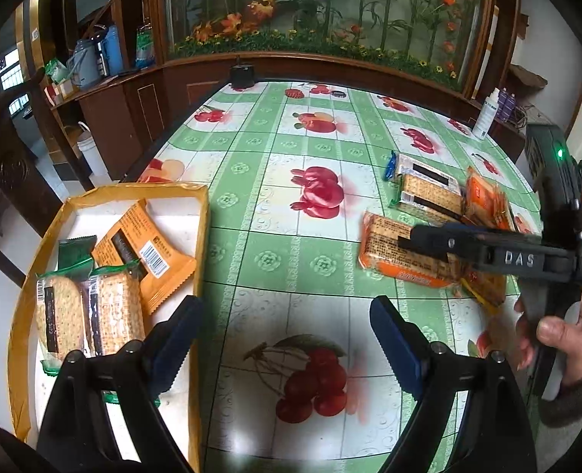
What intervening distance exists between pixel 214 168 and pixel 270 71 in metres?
1.026

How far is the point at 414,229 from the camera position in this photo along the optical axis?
165 mm

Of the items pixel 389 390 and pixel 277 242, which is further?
pixel 277 242

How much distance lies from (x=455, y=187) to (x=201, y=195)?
12.64 inches

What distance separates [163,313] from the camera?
0.528ft

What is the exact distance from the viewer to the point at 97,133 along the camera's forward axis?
1021 millimetres

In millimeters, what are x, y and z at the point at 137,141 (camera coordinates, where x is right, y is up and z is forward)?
(-927, 579, 1122)

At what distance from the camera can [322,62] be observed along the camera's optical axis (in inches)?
36.61

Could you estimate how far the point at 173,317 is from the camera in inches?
3.50

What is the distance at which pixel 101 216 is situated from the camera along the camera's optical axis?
198 mm

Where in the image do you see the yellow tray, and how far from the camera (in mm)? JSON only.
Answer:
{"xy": [202, 228], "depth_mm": 171}

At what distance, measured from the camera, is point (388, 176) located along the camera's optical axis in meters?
0.280

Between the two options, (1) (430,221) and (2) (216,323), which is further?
(1) (430,221)

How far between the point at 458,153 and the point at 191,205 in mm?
504

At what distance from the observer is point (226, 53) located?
0.904 m

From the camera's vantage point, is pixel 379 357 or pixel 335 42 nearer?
pixel 379 357

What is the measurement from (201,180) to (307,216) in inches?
5.41

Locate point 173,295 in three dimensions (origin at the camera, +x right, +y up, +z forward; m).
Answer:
(-0.095, -0.048, 0.170)
